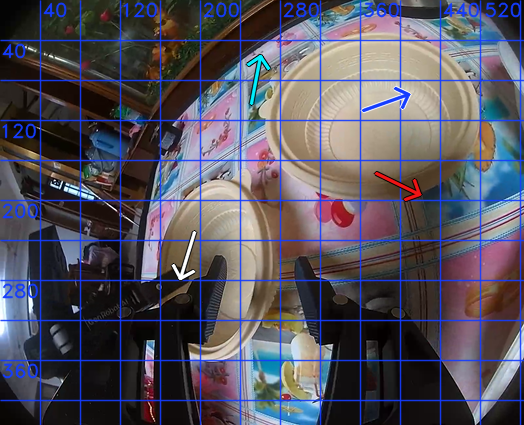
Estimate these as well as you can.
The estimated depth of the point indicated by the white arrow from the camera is seventeen centimetres.
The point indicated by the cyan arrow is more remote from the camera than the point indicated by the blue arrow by seventeen centimetres.
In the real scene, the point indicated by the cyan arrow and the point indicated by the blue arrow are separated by twenty-seven centimetres, point to point.
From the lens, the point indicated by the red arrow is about nine centimetres away.
